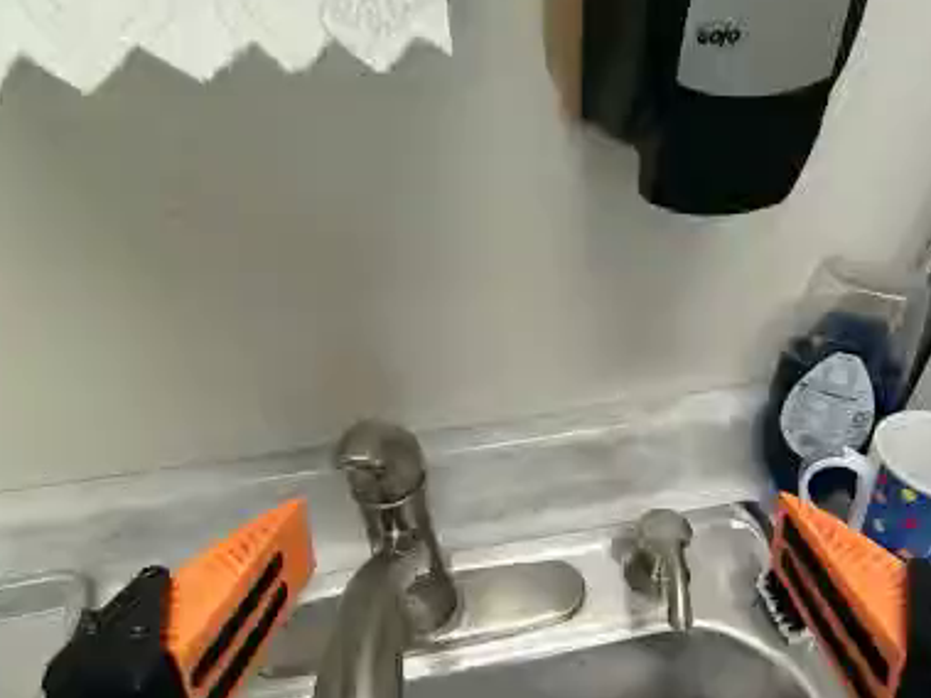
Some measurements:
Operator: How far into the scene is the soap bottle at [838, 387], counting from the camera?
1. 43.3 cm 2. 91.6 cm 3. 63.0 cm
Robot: 1
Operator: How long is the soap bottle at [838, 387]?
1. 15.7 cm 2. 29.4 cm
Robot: 1
